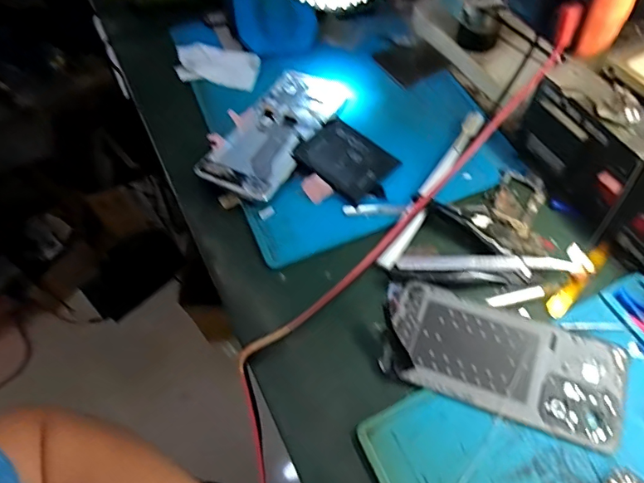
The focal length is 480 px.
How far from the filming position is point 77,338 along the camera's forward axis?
3.861 ft

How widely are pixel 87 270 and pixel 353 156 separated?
3.329 feet

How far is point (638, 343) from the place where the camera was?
0.317 m

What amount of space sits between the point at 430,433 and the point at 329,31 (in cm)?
41.5

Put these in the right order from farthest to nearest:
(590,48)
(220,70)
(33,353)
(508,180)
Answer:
(33,353)
(220,70)
(508,180)
(590,48)

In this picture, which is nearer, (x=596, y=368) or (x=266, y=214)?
(x=596, y=368)

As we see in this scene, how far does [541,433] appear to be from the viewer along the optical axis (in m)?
0.297

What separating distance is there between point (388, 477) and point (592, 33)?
29.7cm

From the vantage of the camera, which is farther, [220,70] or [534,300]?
[220,70]

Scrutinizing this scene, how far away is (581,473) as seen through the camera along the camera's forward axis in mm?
282

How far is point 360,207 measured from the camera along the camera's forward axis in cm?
40.6

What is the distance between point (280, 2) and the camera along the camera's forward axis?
0.515 metres

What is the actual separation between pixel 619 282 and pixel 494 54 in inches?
10.35

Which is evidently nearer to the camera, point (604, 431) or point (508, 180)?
point (604, 431)

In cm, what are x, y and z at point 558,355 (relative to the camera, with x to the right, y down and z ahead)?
(16.1, 7.7, 31.6)

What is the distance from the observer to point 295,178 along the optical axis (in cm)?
41.8

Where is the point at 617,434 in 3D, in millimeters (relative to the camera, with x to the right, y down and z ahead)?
(185, 121, 288)

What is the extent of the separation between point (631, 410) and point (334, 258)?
0.228m

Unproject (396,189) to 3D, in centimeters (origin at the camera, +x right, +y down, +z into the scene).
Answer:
(6.5, -4.5, 41.7)

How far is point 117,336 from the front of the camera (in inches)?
46.91

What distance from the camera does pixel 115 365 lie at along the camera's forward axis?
3.945 feet

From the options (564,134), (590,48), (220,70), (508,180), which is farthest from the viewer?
(220,70)

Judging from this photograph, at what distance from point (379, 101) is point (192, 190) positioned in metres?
0.196
